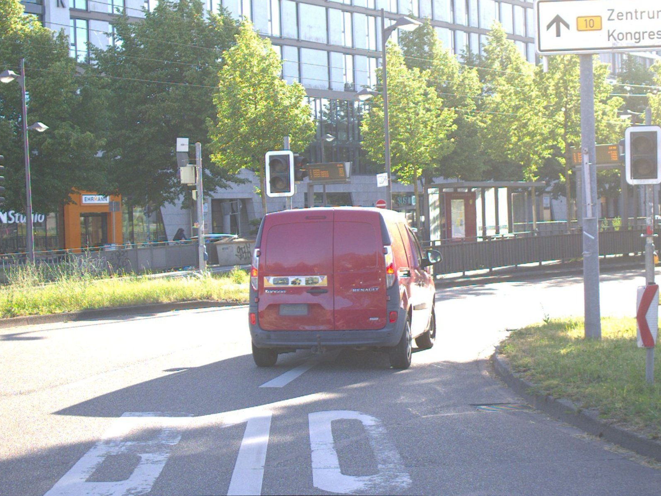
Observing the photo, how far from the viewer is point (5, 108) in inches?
2040

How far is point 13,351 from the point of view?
17689 mm

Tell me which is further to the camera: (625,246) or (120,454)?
(625,246)

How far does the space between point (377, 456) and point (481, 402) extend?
10.4ft

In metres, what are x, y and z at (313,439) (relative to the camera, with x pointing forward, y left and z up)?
(10.48, 0.13, -1.41)

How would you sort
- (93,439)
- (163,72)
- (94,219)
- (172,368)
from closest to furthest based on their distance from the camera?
(93,439) → (172,368) → (163,72) → (94,219)

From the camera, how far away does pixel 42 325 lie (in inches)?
850

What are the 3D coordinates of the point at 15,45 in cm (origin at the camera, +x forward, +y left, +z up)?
(5409, 1208, 773)

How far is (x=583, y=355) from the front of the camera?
47.9ft

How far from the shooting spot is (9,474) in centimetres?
905

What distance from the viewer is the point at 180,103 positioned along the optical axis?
2367 inches

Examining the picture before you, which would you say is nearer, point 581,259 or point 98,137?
point 581,259

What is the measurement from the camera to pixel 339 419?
11.7 metres

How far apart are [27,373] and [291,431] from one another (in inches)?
209

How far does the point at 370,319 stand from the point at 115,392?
9.11ft

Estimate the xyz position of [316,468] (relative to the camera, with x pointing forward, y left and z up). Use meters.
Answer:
(9.22, 0.09, -1.43)

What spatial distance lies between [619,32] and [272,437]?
8735 mm

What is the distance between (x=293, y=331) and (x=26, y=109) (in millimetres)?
41776

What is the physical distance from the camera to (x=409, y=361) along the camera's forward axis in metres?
15.1

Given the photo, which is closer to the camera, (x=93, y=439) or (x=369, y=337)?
(x=93, y=439)

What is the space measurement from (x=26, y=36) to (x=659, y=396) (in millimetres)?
46846

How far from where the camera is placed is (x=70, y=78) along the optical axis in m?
53.9

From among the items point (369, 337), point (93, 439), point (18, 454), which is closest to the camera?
point (18, 454)
